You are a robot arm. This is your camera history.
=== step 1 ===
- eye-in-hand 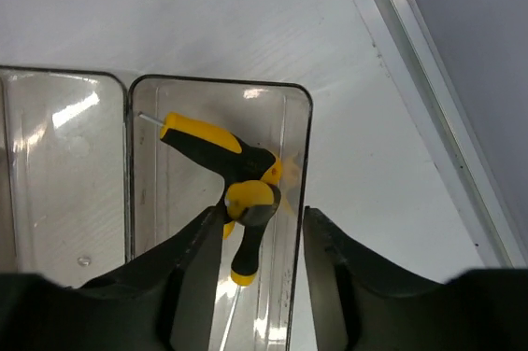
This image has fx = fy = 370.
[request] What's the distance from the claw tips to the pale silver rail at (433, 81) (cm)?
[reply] About 15.3 centimeters
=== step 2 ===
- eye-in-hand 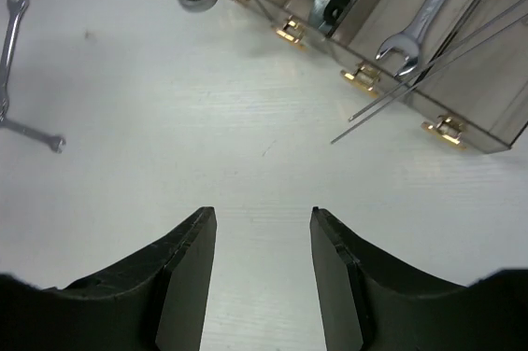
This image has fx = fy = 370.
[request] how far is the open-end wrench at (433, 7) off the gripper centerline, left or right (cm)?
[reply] 15.2 centimeters right
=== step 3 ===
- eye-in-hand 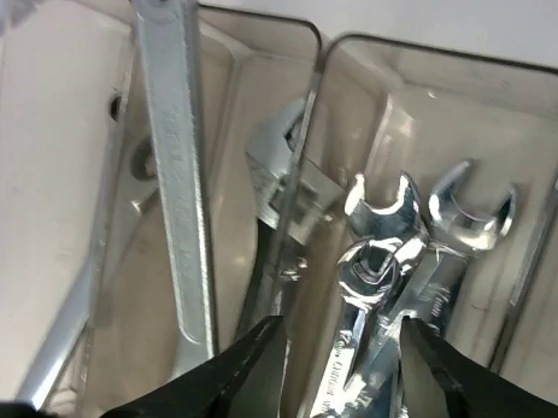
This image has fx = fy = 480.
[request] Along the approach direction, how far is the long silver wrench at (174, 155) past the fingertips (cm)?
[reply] About 6.8 centimeters
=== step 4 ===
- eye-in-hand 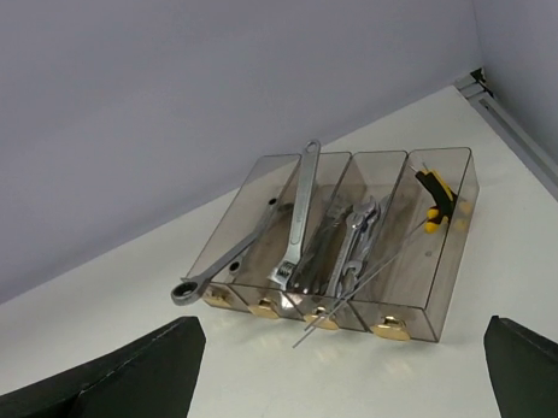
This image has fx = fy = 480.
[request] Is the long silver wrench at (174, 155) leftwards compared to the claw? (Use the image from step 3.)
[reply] Yes
